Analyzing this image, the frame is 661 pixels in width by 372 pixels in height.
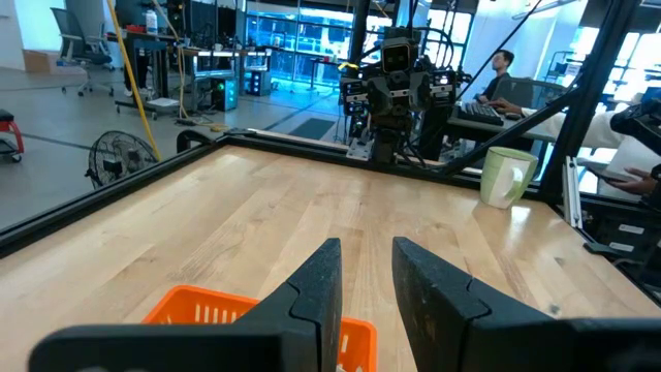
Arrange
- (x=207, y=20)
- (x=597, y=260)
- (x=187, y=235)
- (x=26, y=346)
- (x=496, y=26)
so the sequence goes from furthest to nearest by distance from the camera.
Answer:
(x=207, y=20)
(x=496, y=26)
(x=597, y=260)
(x=187, y=235)
(x=26, y=346)

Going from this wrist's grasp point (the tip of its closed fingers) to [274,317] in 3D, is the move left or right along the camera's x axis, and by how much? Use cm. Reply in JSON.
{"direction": "left", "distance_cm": 2.1}

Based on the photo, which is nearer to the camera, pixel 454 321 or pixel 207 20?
pixel 454 321

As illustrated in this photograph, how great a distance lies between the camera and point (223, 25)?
442.0 centimetres

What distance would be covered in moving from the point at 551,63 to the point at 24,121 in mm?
5574

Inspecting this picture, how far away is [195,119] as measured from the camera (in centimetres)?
417.8

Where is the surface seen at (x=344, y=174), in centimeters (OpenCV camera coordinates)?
(2.3, -3.2, 69.9)

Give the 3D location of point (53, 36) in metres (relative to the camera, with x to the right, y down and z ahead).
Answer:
(-3.952, -2.156, 4.673)

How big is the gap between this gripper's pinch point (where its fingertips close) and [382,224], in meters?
0.410

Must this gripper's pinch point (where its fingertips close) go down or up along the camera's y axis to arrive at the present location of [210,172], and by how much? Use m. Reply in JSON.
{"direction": "up", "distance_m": 0.051}

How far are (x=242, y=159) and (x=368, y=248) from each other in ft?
1.222

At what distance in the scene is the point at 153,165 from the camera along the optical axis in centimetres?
55.9

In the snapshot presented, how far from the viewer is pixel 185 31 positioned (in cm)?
402.1

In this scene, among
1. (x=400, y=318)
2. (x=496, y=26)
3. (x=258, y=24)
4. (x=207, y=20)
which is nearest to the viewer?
(x=400, y=318)

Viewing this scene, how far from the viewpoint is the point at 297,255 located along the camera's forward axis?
405 mm

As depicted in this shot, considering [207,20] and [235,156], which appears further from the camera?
[207,20]

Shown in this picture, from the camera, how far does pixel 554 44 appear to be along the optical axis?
143.86 inches

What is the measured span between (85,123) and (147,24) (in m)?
1.319

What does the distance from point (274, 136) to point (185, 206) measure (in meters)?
0.387

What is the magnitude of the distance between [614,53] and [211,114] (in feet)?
14.578

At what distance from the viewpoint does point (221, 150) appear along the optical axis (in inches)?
28.83

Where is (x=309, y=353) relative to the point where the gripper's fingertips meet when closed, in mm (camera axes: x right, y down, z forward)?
(-14, 5, -60)

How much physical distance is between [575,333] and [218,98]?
5.103 metres

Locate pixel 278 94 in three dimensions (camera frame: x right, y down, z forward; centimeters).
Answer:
(-79.8, -138.1, 486.5)

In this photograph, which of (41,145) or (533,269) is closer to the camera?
(533,269)

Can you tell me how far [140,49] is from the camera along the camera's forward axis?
3789 millimetres

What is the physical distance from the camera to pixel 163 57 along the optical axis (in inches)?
167.80
